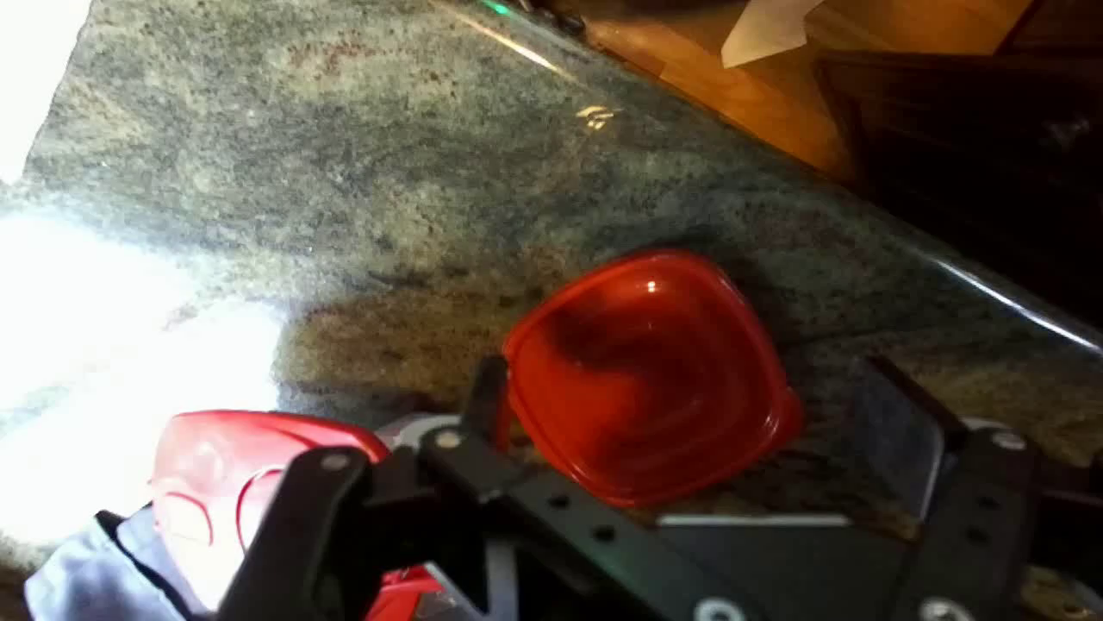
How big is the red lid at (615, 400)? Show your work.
Actual size ≈ 15.7 cm
Endpoints: (537, 447), (756, 318)
Size in the image = sqrt((756 - 537)^2 + (447 - 318)^2) = 254 px
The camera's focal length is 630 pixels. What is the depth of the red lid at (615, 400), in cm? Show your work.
Distance from the camera = focal length * actual size / size in the image = 630 * 15.7 / 254 = 38.9 cm
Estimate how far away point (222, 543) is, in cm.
38.8
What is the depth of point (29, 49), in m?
0.368
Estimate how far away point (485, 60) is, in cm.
34.6
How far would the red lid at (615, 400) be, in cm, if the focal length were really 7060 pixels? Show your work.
Distance from the camera = focal length * actual size / size in the image = 7060 * 15.7 / 254 = 436.4 cm
